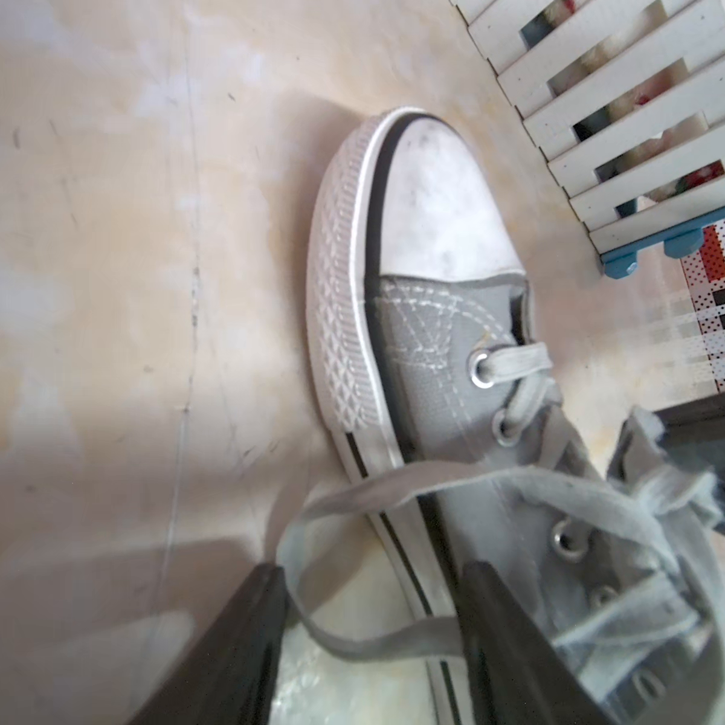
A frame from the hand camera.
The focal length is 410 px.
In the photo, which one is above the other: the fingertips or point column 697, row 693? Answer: the fingertips
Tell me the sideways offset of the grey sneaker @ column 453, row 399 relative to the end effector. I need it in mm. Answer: right by 21 millimetres
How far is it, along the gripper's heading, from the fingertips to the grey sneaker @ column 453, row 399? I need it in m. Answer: 0.024 metres
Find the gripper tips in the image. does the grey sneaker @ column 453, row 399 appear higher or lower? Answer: higher
